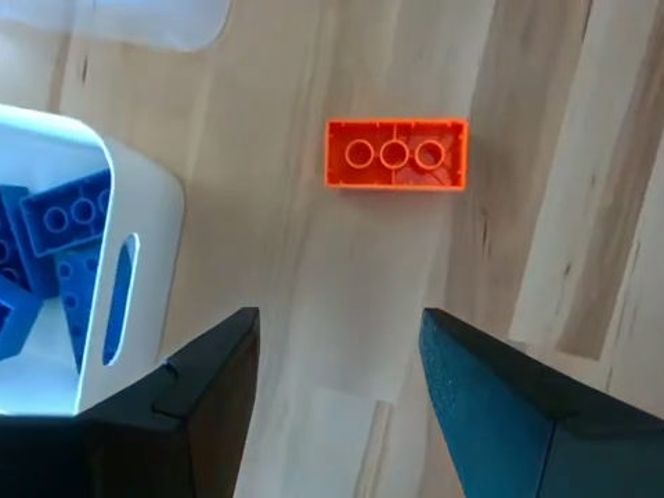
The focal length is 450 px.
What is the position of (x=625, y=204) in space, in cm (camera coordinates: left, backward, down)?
(-14.0, -22.1, -2.1)

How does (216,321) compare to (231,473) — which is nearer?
(231,473)

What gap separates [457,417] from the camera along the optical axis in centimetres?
8.9

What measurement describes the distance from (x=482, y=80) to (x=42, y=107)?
0.793ft

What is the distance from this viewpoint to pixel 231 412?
0.076m

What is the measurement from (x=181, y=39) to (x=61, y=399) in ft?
0.646

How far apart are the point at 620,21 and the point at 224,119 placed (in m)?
0.198

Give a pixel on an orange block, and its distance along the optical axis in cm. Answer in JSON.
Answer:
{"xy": [397, 152], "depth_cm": 21.2}

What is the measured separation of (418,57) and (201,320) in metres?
0.179

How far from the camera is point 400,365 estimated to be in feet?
0.767

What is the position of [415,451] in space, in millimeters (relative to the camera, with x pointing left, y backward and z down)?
(-43, -235, 106)

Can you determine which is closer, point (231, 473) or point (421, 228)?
point (231, 473)

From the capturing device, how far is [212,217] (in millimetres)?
241

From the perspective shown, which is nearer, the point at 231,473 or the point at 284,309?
the point at 231,473

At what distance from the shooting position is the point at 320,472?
0.787ft

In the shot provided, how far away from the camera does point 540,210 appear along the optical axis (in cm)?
22.5

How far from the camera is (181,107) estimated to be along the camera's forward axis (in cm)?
24.0

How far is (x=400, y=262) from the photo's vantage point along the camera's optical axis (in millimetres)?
232
